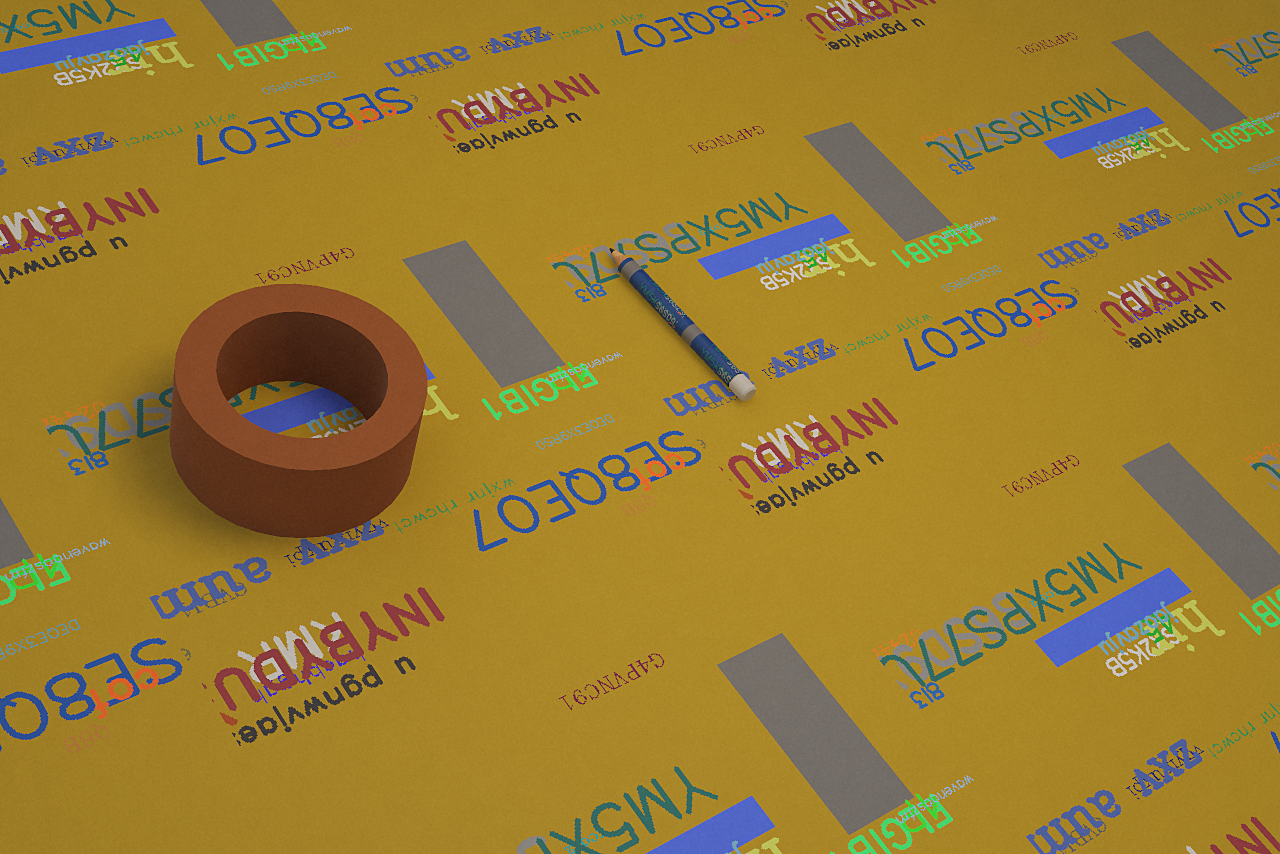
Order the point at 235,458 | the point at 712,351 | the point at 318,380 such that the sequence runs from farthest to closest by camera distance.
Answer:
1. the point at 712,351
2. the point at 318,380
3. the point at 235,458

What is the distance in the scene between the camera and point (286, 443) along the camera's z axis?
2.617ft

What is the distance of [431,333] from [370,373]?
0.07 metres

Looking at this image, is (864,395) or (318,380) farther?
(864,395)

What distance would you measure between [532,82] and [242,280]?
243 mm

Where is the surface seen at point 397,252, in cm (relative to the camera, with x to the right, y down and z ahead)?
(-12.6, -9.0, 95.9)

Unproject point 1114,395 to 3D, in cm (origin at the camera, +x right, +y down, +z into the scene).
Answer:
(26.0, -1.7, 101.5)

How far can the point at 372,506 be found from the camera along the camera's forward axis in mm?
834

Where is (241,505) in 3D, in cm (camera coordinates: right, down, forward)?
(-17.5, 3.4, 81.2)

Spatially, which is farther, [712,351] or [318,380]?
[712,351]

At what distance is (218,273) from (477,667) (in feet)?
0.84

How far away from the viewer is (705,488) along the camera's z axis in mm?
901

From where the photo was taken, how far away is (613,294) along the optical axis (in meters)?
0.98

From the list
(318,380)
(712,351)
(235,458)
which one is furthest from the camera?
(712,351)

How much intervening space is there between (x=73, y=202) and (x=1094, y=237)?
0.58 metres

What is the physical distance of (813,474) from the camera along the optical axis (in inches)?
36.37

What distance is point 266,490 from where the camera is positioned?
801 mm

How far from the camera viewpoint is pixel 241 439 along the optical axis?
79.3 cm

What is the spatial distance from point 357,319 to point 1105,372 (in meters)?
0.42

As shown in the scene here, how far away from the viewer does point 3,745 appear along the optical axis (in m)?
0.73

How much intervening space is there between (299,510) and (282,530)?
0.054ft

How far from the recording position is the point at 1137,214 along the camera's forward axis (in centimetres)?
112.8

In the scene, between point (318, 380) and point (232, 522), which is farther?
point (318, 380)
